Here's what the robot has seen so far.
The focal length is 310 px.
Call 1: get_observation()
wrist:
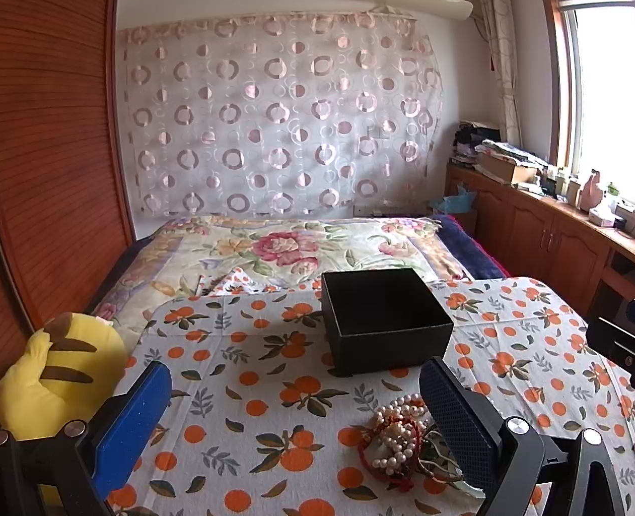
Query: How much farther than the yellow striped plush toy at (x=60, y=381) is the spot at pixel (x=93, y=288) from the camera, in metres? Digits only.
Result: 0.54
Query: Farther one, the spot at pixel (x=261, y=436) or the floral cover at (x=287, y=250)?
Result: floral cover at (x=287, y=250)
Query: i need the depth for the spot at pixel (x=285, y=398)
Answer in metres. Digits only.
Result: 0.29
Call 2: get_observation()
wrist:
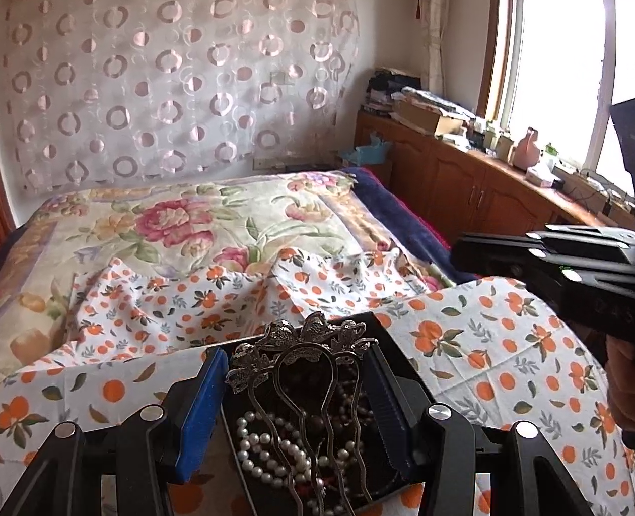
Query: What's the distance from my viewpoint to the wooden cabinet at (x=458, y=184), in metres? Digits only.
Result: 1.45
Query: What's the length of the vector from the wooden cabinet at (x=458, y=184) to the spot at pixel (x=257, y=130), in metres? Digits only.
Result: 1.27
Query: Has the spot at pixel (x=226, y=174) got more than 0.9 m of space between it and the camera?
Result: Yes
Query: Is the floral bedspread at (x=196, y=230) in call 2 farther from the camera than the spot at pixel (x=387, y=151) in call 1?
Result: No
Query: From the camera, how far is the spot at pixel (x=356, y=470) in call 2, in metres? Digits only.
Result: 0.17
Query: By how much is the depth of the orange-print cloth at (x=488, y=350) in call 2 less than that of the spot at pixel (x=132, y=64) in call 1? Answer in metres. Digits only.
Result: 1.31
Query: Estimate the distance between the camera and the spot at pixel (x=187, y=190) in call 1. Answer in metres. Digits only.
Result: 2.07
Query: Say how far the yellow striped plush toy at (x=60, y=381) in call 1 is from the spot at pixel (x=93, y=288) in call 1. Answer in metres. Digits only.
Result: 0.67
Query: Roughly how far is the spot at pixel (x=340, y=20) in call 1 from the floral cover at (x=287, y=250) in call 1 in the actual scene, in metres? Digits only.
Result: 1.71
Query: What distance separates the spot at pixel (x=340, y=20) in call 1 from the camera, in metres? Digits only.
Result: 1.69
